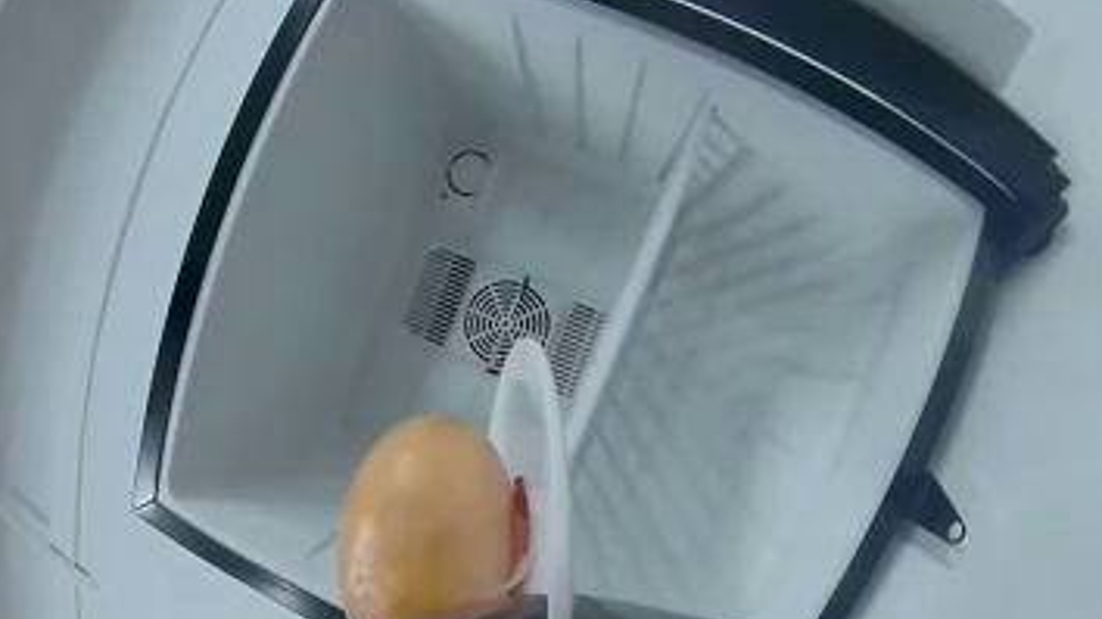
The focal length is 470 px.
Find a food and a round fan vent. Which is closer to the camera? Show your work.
Food: pixel (437, 524), depth ≈ 13.7 cm
Round fan vent: pixel (505, 312), depth ≈ 44.1 cm
Comparison: 13.7 < 44.1
Closer to the camera: food
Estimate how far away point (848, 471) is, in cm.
27.1
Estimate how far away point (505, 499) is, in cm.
14.6
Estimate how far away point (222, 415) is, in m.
0.28
